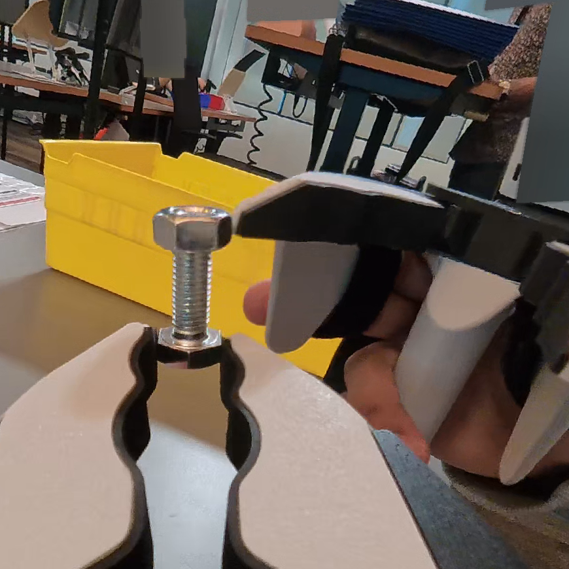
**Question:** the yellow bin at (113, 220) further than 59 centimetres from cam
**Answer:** nope

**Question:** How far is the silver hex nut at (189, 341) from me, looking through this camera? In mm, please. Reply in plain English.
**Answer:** The silver hex nut at (189, 341) appears at a camera distance of 131 millimetres.

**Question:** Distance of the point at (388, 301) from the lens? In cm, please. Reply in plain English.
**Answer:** Looking through the camera, the point at (388, 301) is about 20.9 centimetres away.

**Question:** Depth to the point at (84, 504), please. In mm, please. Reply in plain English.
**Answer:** In camera coordinates, the point at (84, 504) has a depth of 70 millimetres.

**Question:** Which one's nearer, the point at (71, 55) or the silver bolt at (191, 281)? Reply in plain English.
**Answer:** Of the two, the point at (71, 55) and the silver bolt at (191, 281), the one nearest the camera is the silver bolt at (191, 281).

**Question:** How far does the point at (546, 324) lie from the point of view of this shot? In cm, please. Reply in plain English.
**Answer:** Seen from the camera, the point at (546, 324) lies at a depth of 12.9 centimetres.

